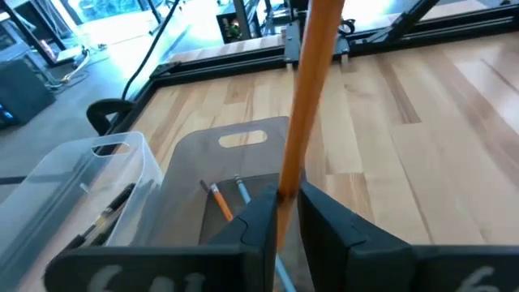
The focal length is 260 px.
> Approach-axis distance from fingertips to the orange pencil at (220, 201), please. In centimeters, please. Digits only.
18.0
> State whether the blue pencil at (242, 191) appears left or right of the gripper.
left
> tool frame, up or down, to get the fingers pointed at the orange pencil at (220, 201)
down
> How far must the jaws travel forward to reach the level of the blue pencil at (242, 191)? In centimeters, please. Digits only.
18.9
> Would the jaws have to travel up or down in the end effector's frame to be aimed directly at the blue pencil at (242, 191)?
down
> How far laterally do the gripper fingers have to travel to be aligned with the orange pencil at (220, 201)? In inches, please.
left 2.4
